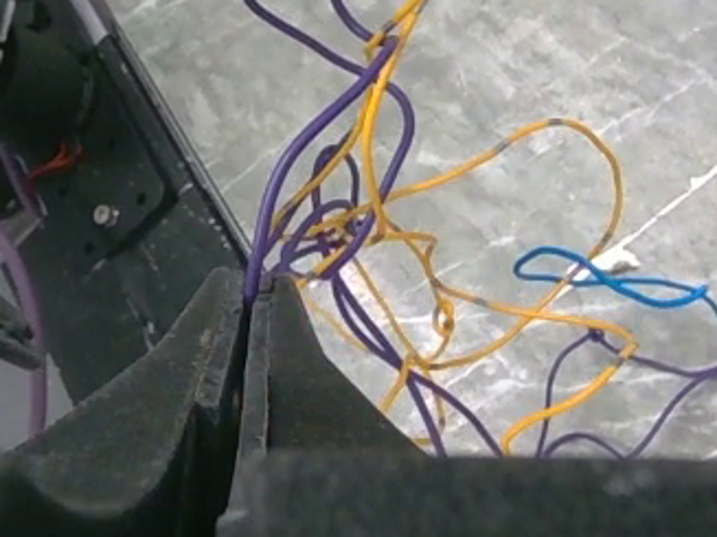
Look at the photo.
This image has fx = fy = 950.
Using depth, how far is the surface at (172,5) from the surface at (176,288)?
~0.159 m
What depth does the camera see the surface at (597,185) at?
~0.388 m
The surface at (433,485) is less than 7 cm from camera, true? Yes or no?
Yes
